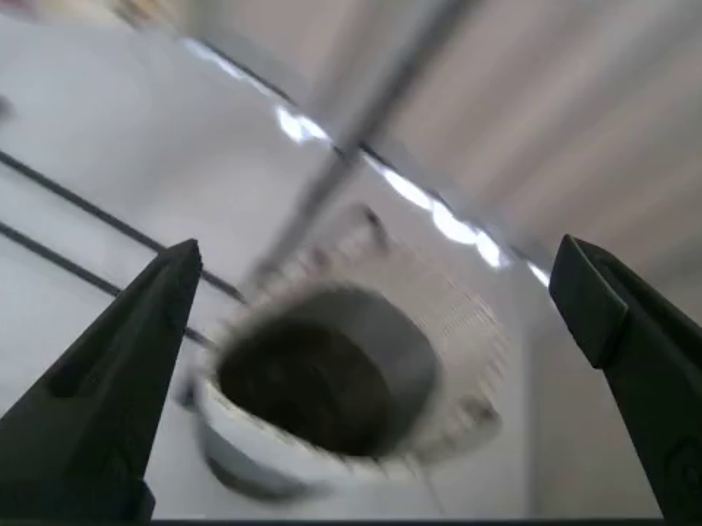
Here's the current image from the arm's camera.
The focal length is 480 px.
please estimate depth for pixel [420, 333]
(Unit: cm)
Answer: It's roughly 94.4 cm from the lens.
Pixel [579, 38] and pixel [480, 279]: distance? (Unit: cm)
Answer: 72.3 cm or so.
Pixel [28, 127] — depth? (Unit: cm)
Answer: Maybe 105.1 cm.
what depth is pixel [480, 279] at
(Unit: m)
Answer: 1.518 m, roughly.
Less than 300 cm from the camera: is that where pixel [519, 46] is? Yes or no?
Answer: Yes.
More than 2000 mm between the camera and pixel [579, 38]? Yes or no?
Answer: No.
